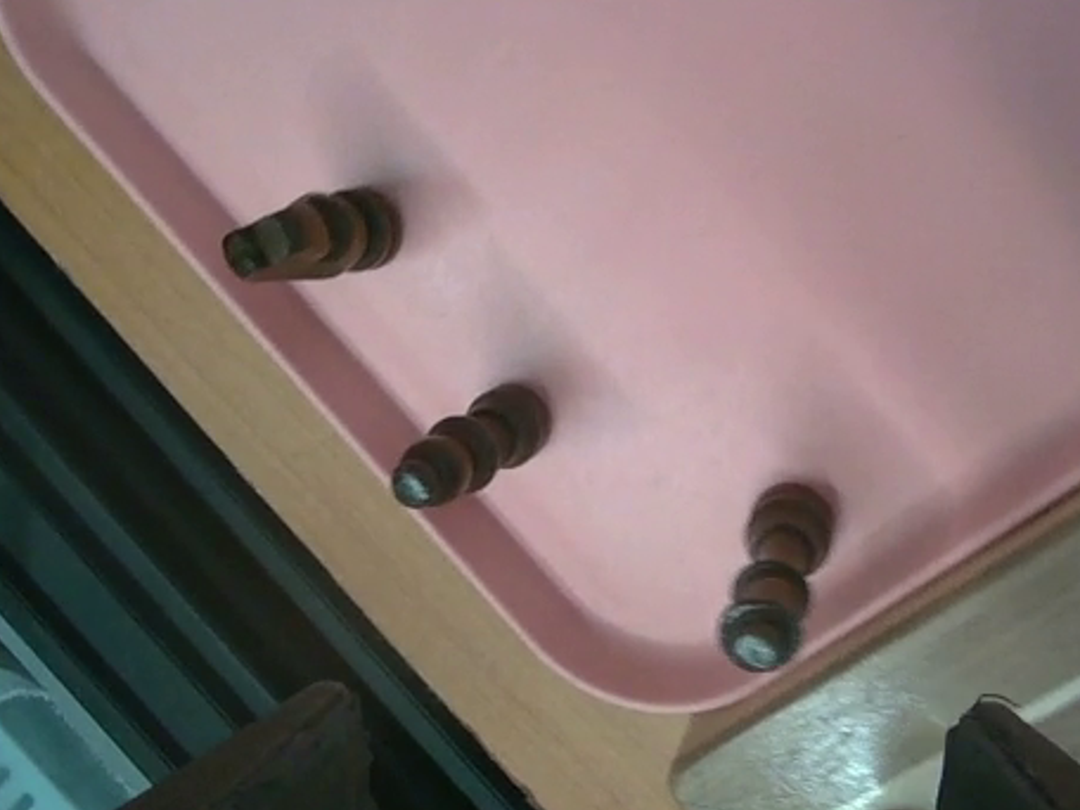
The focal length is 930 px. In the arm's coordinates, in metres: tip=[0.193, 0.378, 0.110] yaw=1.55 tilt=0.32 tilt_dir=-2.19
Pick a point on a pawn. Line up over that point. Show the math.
Pawn: pixel (505, 425)
Spot straight below the gripper: (788, 473)
Offset right in the image ≈ -0.053 m
Offset up in the image ≈ 0.009 m
Image right, in the arm's axes = (cos(yaw), sin(yaw)) = (cos(1.55), sin(1.55)) = (0.021, 1.000)
Image up, in the arm's axes = (-sin(yaw), cos(yaw)) = (-1.000, 0.021)
Move = offset right × image right + offset up × image up = -0.053 × (0.021, 1.000) + 0.009 × (-1.000, 0.021) = (-0.010, -0.053) m
New position = tip + move = (0.193, 0.378) + (-0.010, -0.053) = (0.183, 0.325) m
Distance to move = √((-0.010)² + (-0.053)²) = 0.054 m
Lined up to begin with (within 0.02 m)? 0.054 ≥ 0.02, so no
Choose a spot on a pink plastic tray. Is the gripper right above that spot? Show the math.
Pink plastic tray: pixel (891, 176)
Spot straight below the gripper: (788, 473)
Offset right in the image ≈ 0.015 m
Offset up in the image ≈ 0.055 m
Image right, in the arm's axes = (cos(yaw), sin(yaw)) = (cos(1.55), sin(1.55)) = (0.021, 1.000)
Image up, in the arm's axes = (-sin(yaw), cos(yaw)) = (-1.000, 0.021)
Move = offset right × image right + offset up × image up = 0.015 × (0.021, 1.000) + 0.055 × (-1.000, 0.021) = (-0.055, 0.016) m
New position = tip + move = (0.193, 0.378) + (-0.055, 0.016) = (0.138, 0.394) m
Distance to move = √((-0.055)² + 0.016²) = 0.057 m
Lined up (within 0.02 m)? 0.057 ≥ 0.02, so no
